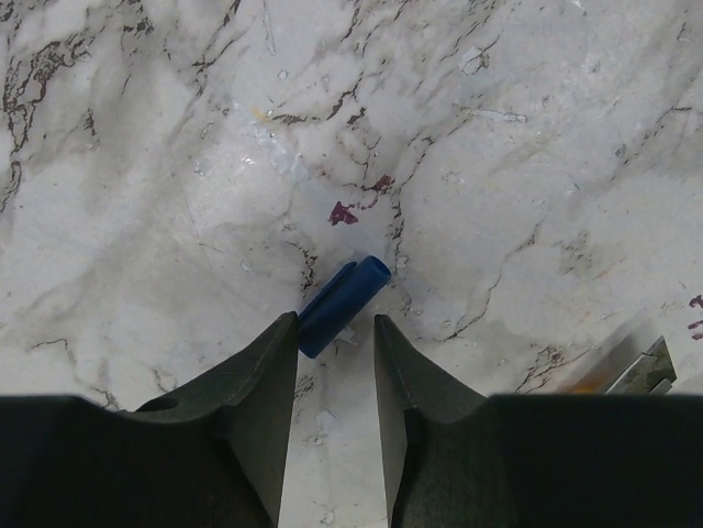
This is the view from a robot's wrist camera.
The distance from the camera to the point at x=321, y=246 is 0.150 metres.
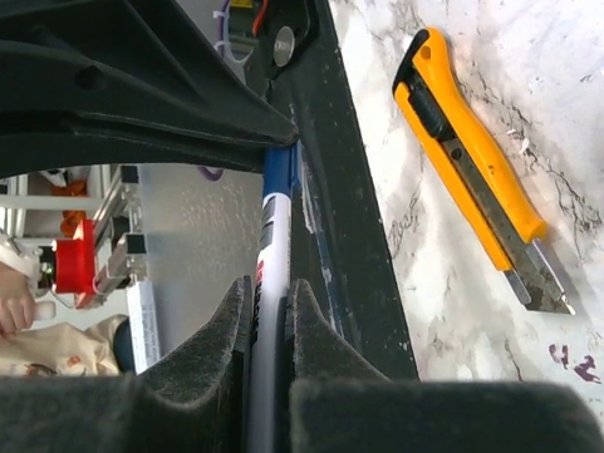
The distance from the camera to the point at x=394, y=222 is 0.286 metres.
